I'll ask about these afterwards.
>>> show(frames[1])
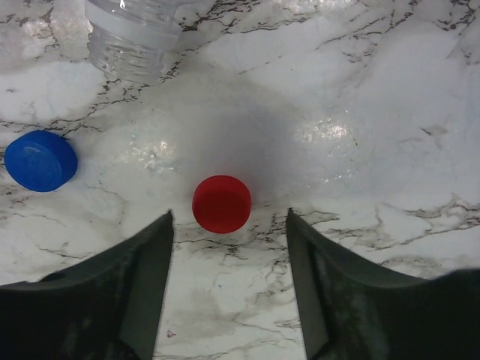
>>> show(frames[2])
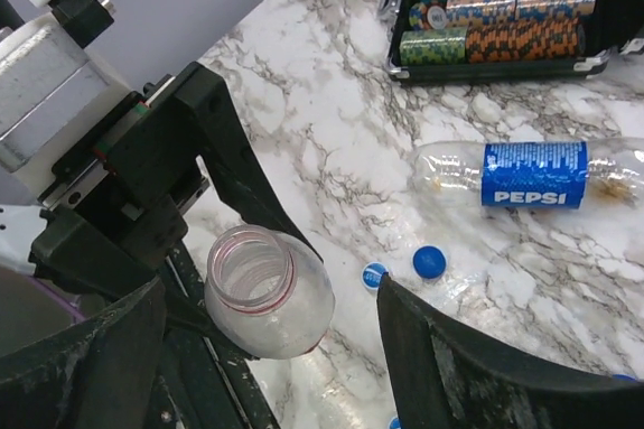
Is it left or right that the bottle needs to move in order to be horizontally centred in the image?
left
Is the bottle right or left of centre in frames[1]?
left
